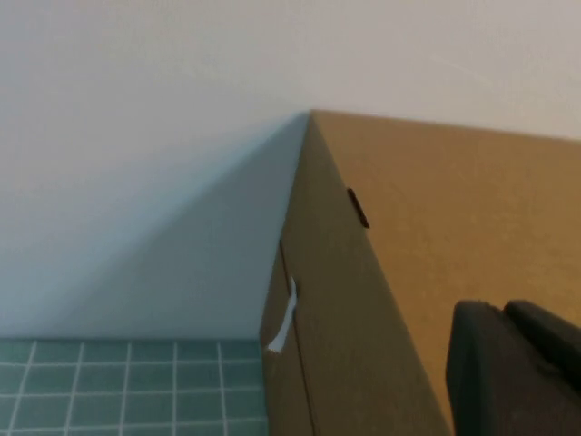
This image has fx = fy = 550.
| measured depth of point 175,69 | 0.462 meters |
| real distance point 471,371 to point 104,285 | 0.543 meters |
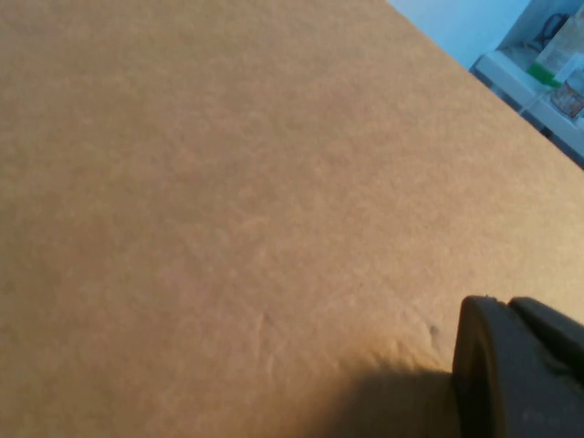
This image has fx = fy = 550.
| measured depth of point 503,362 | 0.089 meters |
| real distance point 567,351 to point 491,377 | 0.016 meters |
